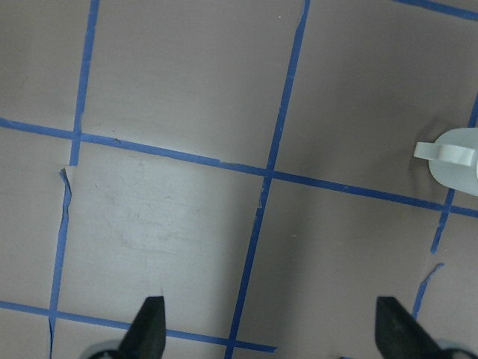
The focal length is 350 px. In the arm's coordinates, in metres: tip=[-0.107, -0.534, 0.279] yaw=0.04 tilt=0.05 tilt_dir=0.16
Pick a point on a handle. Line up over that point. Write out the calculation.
Handle: pixel (450, 153)
Where the gripper would land: (241, 201)
Error right in the picture ≈ 0.219 m
Error up in the picture ≈ 0.060 m
Picture right, in the arm's axes = (cos(yaw), sin(yaw)) = (cos(0.04), sin(0.04)) = (0.999, 0.040)
Picture up, in the arm's axes = (-sin(yaw), cos(yaw)) = (-0.040, 0.999)
Move = error right · picture right + error up · picture up = 0.219 · (0.999, 0.040) + 0.060 · (-0.040, 0.999) = (0.216, 0.069) m
Goal = tip + move = (-0.107, -0.534) + (0.216, 0.069) = (0.109, -0.465) m
Length of the move = √(0.216² + 0.069²) = 0.227 m
Lined up already (within 0.02 m)? 0.227 ≥ 0.02, so no
